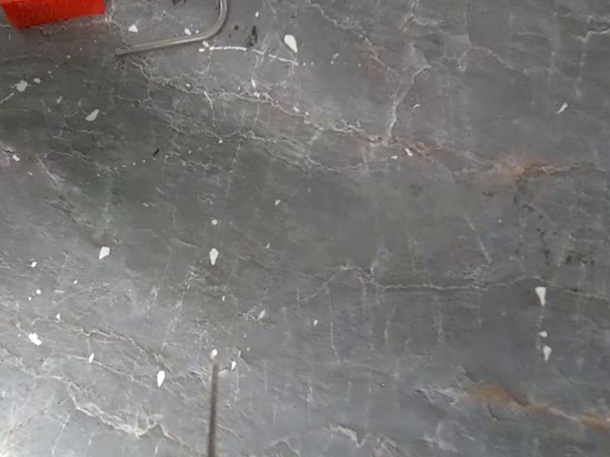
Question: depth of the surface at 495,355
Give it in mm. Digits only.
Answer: 255

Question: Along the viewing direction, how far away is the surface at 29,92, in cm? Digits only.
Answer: 22.7

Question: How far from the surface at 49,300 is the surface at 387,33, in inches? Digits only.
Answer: 8.0

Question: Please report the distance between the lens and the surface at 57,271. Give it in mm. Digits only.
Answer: 218

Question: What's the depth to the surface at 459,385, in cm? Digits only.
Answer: 25.0

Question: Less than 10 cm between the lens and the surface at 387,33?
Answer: No

